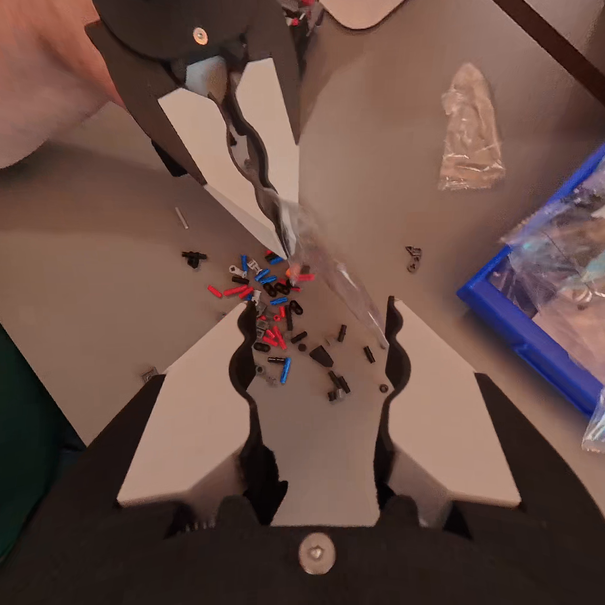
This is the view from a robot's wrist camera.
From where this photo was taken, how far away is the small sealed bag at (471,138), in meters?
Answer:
Along the camera's viewing axis, the small sealed bag at (471,138) is 0.308 m out.
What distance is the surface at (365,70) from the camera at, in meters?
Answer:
The surface at (365,70) is at a depth of 0.336 m.
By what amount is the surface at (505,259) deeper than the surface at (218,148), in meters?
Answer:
The difference in camera distance, the surface at (505,259) minus the surface at (218,148), is 0.073 m.
